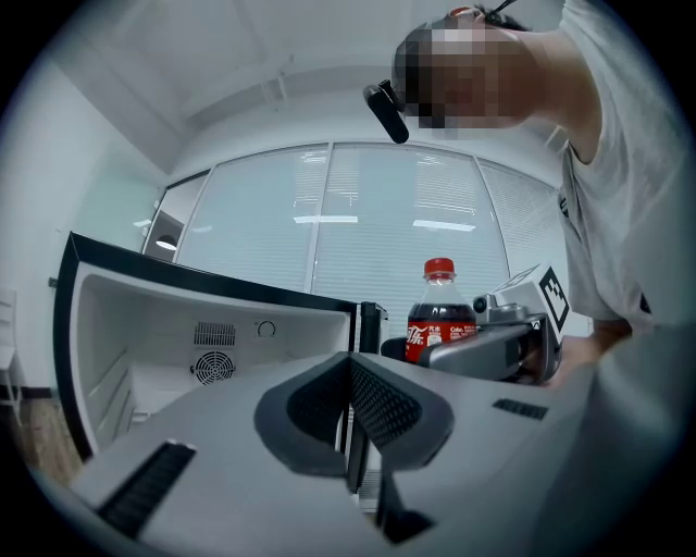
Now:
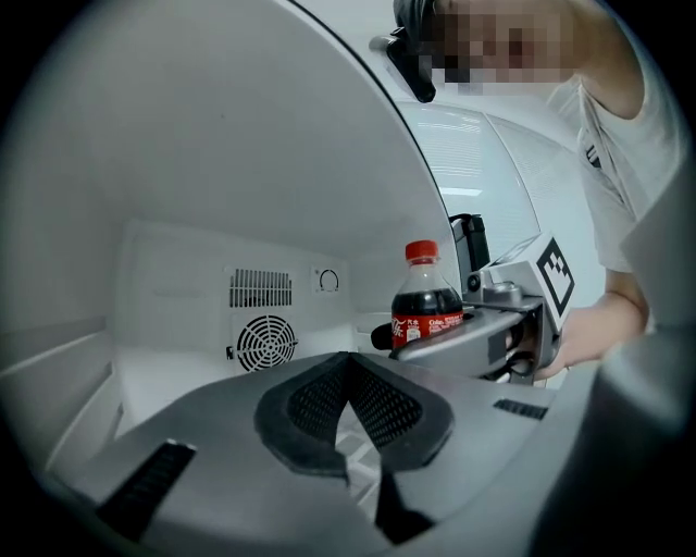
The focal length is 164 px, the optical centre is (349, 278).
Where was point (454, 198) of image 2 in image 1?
[444, 234]
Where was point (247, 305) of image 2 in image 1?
[204, 343]
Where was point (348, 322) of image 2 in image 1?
[279, 360]
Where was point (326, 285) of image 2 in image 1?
[263, 333]
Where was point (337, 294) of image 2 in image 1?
[273, 339]
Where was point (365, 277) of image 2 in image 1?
[294, 330]
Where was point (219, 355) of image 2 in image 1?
[185, 371]
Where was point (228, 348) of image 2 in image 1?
[191, 367]
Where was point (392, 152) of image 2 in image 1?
[240, 308]
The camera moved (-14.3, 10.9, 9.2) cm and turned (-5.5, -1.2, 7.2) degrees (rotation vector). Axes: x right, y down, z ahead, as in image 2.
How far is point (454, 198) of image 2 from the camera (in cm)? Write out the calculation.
In image 1: (444, 234)
Lens distortion: too large to triangulate
Estimated depth ≈ 190.8 cm
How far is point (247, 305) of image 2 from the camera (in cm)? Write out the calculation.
In image 1: (204, 343)
Lens distortion: too large to triangulate
Estimated depth ≈ 17.9 cm
